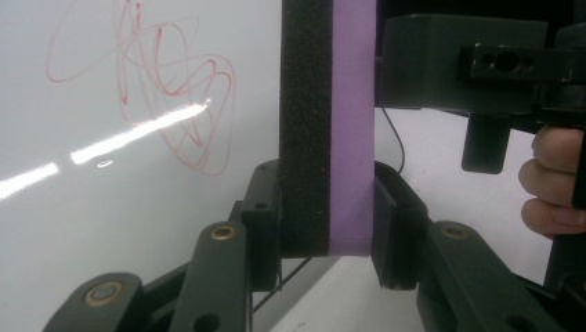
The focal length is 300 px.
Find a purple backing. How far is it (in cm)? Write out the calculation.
Location: (358, 233)
Opposite edges: (332, 127), (374, 128)
Size in pixels = sqrt((374 - 332)^2 + (128 - 127)^2) = 42 px
True size ≈ 1.1 cm
Distance from the camera = focal length * true size / size in pixels = 300 * 1.1 / 42 = 7.9 cm
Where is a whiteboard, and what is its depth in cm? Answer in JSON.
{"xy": [120, 177], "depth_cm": 17.1}
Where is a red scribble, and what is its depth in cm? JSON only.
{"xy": [169, 78], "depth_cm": 20.1}
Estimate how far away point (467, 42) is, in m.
0.08
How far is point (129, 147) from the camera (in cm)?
17.7
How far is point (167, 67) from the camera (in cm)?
20.2
